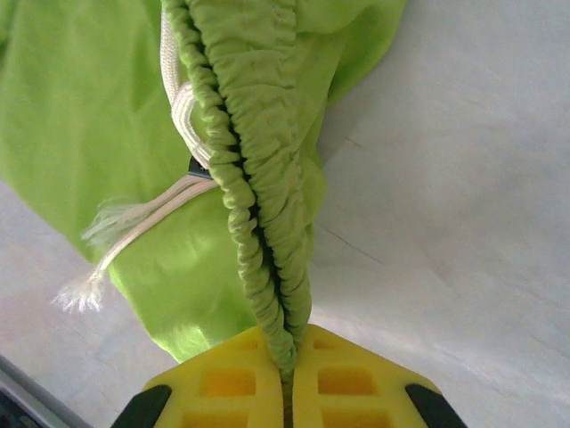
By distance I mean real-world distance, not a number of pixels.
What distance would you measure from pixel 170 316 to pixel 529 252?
0.492 ft

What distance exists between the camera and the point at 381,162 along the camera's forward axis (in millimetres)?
144

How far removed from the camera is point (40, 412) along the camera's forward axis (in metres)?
0.353

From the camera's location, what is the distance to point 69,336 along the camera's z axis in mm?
303

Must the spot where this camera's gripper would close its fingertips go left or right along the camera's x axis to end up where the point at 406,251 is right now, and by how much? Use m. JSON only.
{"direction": "right", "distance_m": 0.050}

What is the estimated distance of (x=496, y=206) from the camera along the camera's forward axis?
12.5 cm

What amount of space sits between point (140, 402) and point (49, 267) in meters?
0.304

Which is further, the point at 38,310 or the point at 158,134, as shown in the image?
the point at 38,310

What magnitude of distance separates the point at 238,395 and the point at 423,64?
0.127 m

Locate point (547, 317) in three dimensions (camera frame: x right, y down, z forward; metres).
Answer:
(0.094, 0.036, 0.122)

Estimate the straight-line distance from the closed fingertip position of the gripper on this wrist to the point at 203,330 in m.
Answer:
0.072

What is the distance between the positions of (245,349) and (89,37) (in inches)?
9.03

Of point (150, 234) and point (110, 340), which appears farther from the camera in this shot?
point (110, 340)

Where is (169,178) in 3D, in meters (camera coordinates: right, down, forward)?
(-0.061, -0.020, 0.191)

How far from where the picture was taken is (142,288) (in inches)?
6.92

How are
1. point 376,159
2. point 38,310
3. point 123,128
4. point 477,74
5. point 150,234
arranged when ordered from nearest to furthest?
point 477,74 < point 376,159 < point 150,234 < point 123,128 < point 38,310

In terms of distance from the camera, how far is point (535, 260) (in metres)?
0.121

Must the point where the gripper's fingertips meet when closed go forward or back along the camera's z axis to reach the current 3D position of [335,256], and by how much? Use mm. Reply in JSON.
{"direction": "forward", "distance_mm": 68}

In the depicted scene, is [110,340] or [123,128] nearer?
[123,128]

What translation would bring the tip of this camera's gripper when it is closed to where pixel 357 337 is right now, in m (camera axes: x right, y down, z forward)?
(0.034, 0.021, 0.068)

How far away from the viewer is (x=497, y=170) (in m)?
0.123

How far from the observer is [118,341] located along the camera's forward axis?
263mm

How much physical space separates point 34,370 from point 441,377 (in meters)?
0.388

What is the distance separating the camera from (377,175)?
14.6 cm

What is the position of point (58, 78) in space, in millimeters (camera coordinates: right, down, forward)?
(-154, -94, 240)

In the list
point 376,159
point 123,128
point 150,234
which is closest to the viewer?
point 376,159

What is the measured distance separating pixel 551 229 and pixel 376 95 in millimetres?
79
